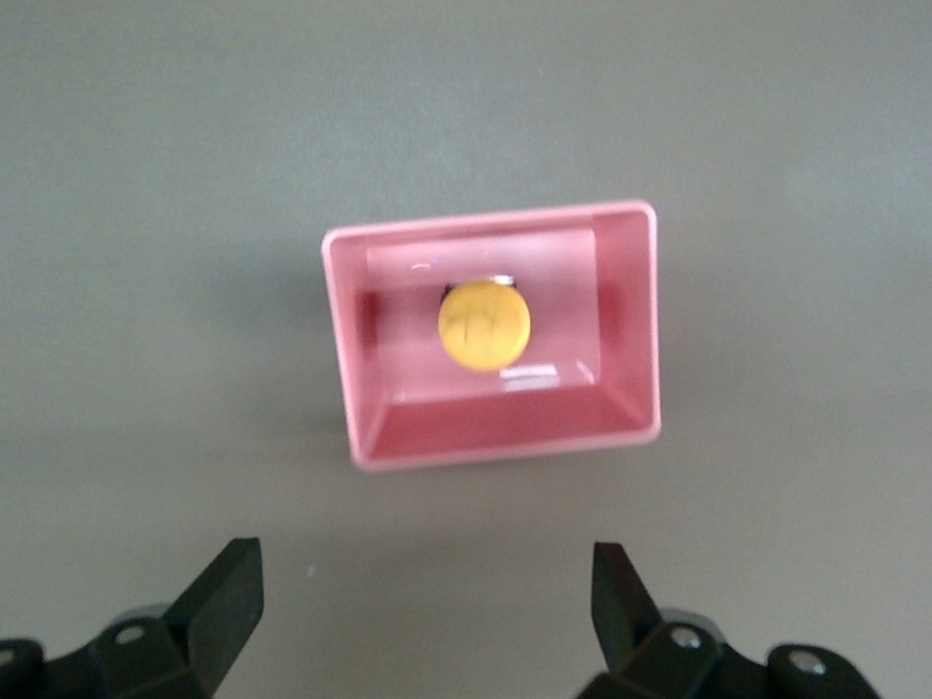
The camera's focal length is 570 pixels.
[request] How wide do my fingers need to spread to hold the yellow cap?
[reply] 3.8 centimetres
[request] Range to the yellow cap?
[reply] I'd estimate 23.5 centimetres.
